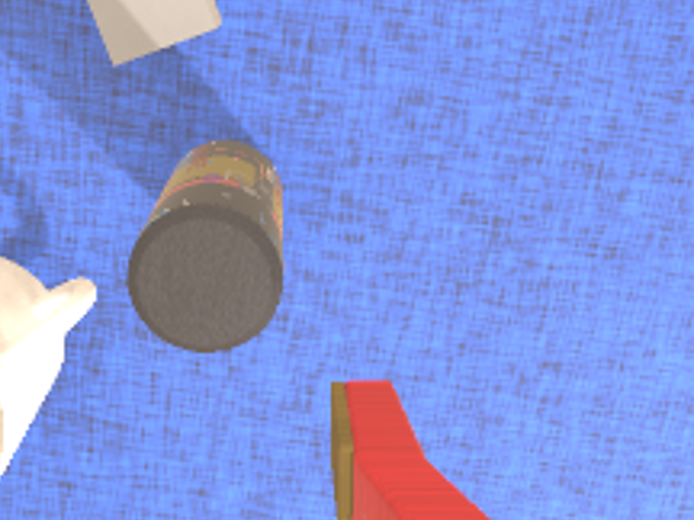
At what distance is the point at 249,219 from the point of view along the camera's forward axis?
31.1 cm

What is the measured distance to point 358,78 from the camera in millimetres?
430

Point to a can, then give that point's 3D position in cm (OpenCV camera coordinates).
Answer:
(210, 251), at (-4.5, -0.3, 31.0)

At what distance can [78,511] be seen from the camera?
1.590ft

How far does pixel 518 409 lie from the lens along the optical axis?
48.3 centimetres
